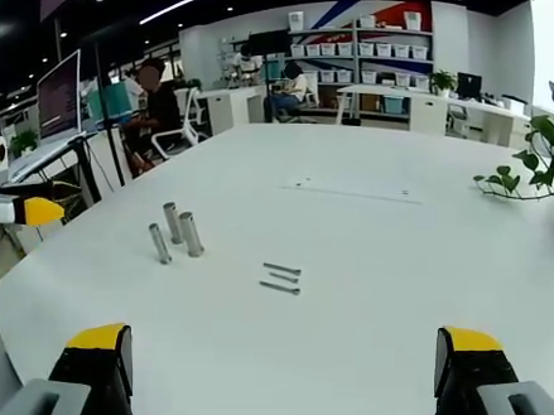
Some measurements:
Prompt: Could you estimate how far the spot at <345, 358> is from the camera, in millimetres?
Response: I'd estimate 216 millimetres.

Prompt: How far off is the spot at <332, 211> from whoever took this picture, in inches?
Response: The depth is 17.8 inches.

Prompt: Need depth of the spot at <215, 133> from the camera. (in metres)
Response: I'd say 3.674 metres.

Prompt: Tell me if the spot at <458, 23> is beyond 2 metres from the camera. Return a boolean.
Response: true

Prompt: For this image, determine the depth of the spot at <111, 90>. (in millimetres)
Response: It's 1497 millimetres away.

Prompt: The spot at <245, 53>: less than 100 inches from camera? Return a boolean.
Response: false

